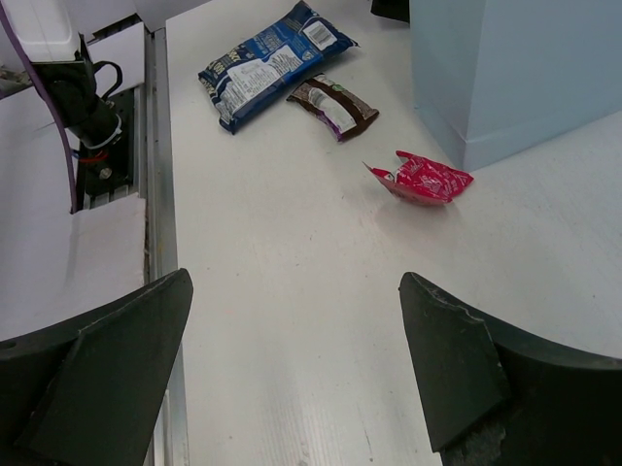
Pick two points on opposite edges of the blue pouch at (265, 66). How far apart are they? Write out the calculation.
True size ≈ 18.9 cm
Edge pixels: (213, 104), (328, 22)
Size in pixels = √((328 − 213)² + (104 − 22)²) = 141 px
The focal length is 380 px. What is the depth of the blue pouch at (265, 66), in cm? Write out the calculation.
Depth = focal length × true size / size in pixels = 380 × 18.9 / 141 = 50.9 cm
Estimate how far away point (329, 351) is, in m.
0.340
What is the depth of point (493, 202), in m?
0.366
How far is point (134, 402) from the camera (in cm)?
10.3
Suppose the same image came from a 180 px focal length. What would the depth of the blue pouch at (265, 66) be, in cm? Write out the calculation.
Depth = focal length × true size / size in pixels = 180 × 18.9 / 141 = 24.1 cm
